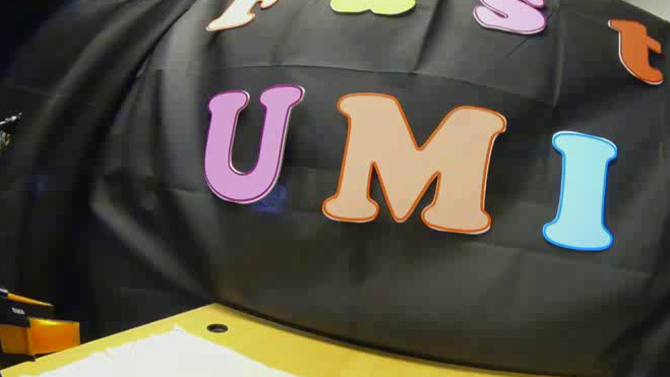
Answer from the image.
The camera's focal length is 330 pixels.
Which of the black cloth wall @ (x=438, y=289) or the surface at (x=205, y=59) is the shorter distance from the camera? The black cloth wall @ (x=438, y=289)
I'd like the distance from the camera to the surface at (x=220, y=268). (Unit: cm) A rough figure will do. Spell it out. Seventy-four centimetres
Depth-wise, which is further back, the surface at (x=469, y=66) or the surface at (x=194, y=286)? The surface at (x=194, y=286)
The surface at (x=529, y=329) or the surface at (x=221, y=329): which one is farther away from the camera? The surface at (x=221, y=329)
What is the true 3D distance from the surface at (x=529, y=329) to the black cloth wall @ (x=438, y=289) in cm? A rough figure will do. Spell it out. Twenty-two centimetres
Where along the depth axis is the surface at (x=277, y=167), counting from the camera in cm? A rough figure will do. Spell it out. Sixty-eight centimetres
